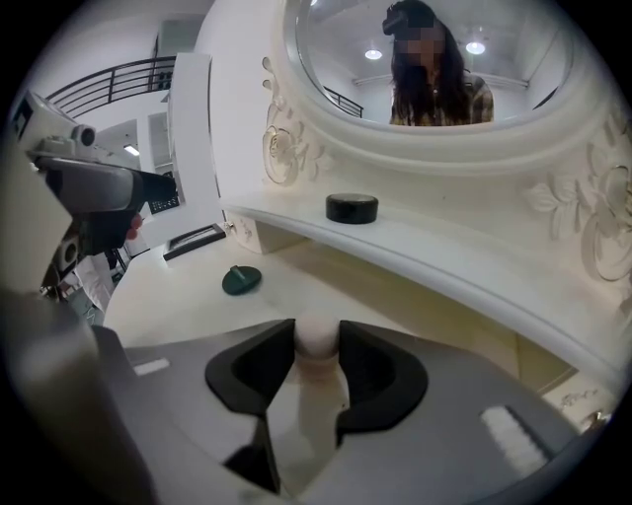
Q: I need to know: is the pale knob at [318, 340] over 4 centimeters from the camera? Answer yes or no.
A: Yes.
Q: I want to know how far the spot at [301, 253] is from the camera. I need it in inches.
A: Roughly 10.1 inches.
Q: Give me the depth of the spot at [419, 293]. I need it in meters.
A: Roughly 0.164 meters.
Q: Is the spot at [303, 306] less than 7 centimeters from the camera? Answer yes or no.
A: No.
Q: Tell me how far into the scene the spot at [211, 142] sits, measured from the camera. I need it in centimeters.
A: Roughly 78.0 centimeters.
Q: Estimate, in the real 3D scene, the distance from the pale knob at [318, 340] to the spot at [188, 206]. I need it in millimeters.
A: Roughly 1216 millimeters.
